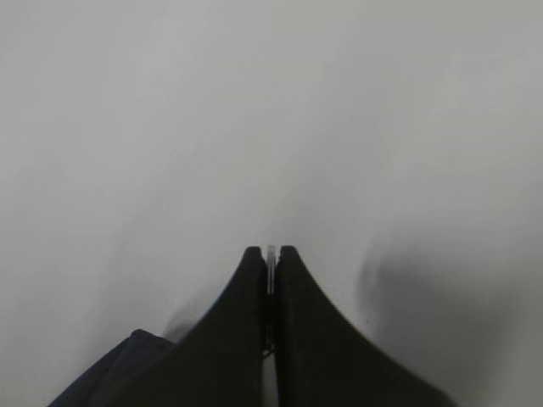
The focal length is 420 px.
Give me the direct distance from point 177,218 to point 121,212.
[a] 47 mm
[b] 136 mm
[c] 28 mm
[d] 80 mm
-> [a] 47 mm
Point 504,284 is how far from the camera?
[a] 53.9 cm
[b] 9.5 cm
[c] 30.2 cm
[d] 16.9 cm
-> [d] 16.9 cm
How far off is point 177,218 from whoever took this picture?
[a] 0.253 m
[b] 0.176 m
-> [a] 0.253 m
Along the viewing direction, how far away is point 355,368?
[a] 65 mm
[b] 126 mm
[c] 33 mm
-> [a] 65 mm
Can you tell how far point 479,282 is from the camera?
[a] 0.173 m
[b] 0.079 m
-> [a] 0.173 m
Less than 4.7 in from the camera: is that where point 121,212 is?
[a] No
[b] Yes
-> [a] No
